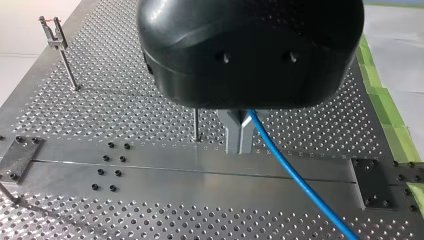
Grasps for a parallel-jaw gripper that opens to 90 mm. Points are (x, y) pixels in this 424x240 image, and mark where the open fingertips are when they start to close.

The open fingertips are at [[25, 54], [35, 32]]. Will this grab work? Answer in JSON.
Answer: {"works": false, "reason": "misses"}

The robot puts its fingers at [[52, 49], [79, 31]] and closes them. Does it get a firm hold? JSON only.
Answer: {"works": false, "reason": "misses"}

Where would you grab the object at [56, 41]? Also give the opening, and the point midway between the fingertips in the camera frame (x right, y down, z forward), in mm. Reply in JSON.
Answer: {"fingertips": [[37, 41], [64, 24]], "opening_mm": 67, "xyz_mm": [-312, -184, 583]}

